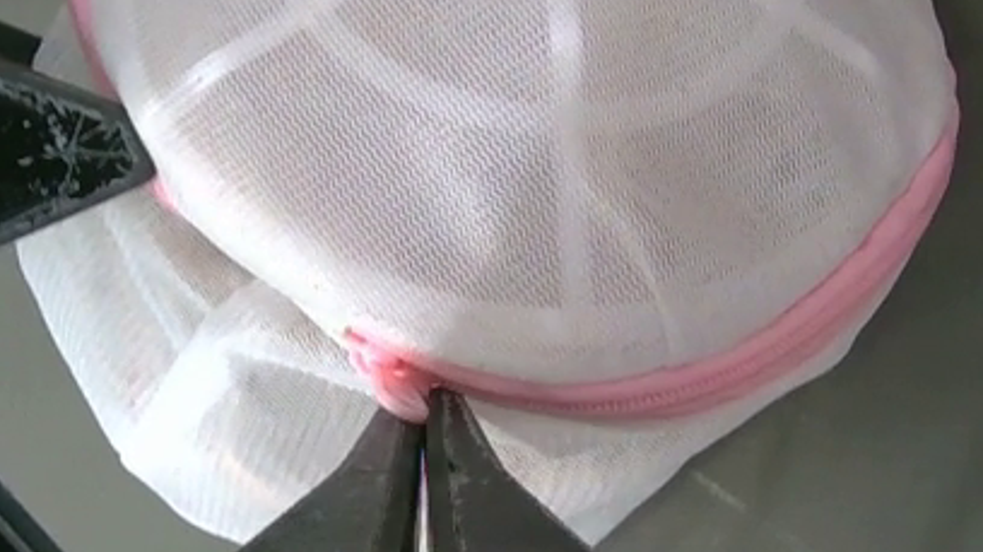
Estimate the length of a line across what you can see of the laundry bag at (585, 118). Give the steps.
Real size ≈ 13.8 cm
Opposite edges: (133, 118), (955, 118)
Size in pixels = 955 − 133 = 822 px
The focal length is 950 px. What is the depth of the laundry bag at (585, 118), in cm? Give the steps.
Distance from the camera = focal length × real size ÷ size in pixels = 950 × 13.8 ÷ 822 = 15.9 cm
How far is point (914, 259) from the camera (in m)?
0.190
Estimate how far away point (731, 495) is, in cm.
21.7
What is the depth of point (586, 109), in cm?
14.6
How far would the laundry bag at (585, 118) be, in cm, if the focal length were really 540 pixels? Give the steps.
Distance from the camera = focal length × real size ÷ size in pixels = 540 × 13.8 ÷ 822 = 9.1 cm
